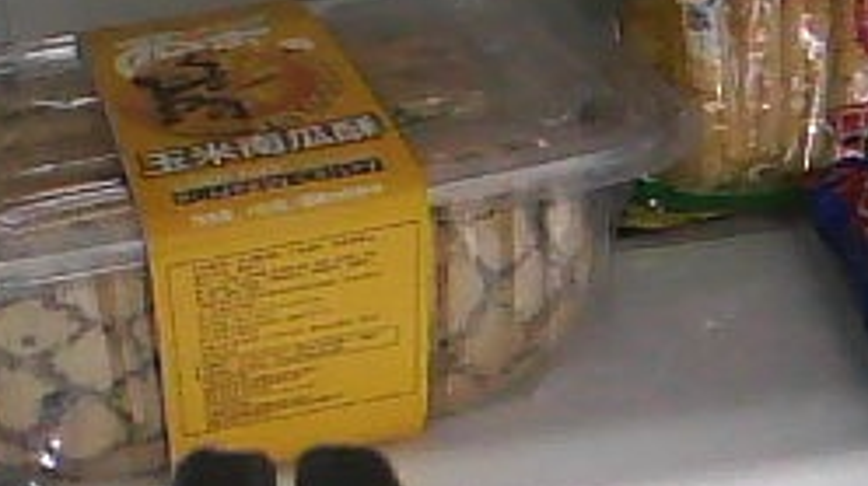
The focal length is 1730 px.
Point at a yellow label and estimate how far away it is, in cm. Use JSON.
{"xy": [267, 162], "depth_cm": 45.9}
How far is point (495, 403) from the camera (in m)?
0.508
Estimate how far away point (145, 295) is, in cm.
44.9
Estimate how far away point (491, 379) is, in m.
0.499
